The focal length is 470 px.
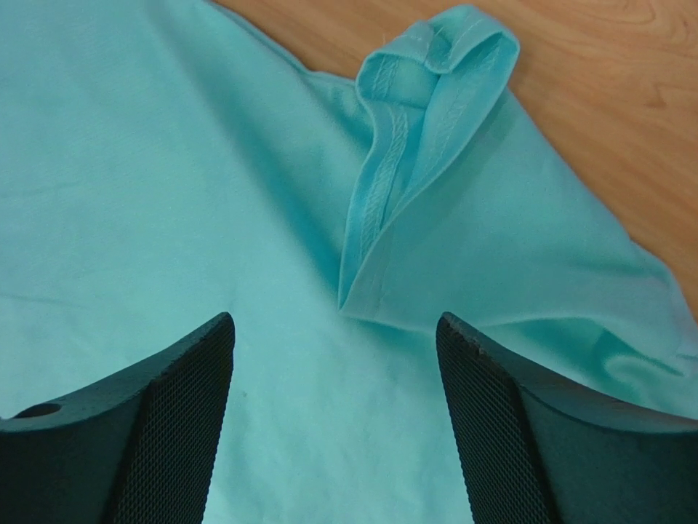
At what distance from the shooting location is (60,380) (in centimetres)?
25.8

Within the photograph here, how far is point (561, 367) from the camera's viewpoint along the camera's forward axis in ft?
0.742

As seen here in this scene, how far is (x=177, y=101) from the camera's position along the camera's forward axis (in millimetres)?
213

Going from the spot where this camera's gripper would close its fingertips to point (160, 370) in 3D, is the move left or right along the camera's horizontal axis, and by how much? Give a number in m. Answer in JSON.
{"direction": "left", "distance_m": 0.034}

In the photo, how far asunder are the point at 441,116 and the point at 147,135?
0.136 meters

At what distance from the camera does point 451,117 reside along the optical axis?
192 millimetres

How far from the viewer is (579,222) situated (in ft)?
0.675

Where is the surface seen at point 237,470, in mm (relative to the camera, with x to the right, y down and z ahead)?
(-63, 118, 262)

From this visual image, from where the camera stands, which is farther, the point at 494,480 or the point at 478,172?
the point at 478,172

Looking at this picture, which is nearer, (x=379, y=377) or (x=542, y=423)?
(x=542, y=423)

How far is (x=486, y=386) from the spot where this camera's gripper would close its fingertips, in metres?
0.062

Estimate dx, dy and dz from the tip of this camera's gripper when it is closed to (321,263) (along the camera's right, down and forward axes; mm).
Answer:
(-9, -16, 77)

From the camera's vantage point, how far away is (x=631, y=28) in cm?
18.9

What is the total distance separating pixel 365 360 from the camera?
0.238 meters

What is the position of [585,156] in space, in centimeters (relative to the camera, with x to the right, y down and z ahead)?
(10.2, -4.5, 20.3)

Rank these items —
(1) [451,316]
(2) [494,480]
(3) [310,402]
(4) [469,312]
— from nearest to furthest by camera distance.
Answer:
(2) [494,480], (1) [451,316], (4) [469,312], (3) [310,402]

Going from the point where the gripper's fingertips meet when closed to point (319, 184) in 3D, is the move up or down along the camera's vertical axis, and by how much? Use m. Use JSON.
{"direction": "up", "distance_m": 0.053}

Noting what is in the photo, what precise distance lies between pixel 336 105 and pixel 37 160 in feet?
0.494

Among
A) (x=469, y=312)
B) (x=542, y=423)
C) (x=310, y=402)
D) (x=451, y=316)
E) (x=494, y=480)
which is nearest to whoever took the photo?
(x=542, y=423)

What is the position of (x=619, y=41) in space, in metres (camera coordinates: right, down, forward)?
(0.110, -0.090, 0.191)

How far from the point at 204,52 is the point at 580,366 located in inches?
8.92

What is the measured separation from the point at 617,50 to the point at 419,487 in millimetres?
229

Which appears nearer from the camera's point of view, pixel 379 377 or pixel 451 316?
pixel 451 316

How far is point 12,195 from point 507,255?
0.245 metres

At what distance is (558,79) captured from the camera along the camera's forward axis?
0.196 meters

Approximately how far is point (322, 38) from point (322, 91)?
2.2cm

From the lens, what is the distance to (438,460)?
0.249 metres
